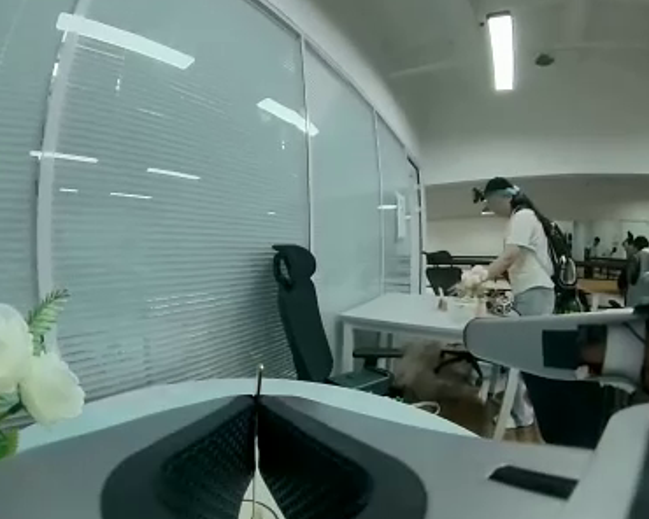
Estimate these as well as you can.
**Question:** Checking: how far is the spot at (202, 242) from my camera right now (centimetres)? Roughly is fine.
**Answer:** 77 centimetres.

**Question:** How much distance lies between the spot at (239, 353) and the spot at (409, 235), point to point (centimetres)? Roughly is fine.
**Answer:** 269 centimetres.

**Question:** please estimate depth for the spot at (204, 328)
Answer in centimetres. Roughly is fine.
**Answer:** 78 centimetres.

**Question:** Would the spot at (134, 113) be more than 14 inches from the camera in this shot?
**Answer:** Yes.

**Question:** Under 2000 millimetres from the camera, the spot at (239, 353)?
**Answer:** Yes.

